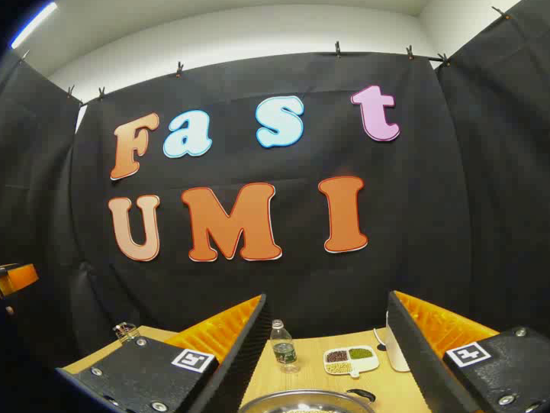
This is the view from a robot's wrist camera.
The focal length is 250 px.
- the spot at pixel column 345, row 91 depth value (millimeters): 877
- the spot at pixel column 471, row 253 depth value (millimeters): 754
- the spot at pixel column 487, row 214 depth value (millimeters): 676
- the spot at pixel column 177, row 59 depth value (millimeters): 1237
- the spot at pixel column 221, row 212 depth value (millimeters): 862
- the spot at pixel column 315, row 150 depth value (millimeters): 861
